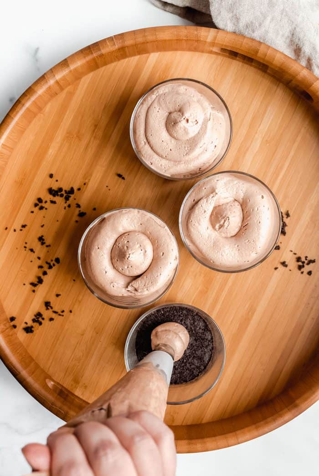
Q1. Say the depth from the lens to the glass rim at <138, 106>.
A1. 500 millimeters.

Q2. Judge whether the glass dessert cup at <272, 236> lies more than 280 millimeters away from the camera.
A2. Yes.

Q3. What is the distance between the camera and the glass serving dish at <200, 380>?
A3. 512 millimeters.

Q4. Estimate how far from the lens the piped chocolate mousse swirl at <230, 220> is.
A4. 488 millimeters.

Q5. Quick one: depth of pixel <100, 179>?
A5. 524 millimeters.

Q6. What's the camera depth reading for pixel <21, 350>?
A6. 520 millimeters.

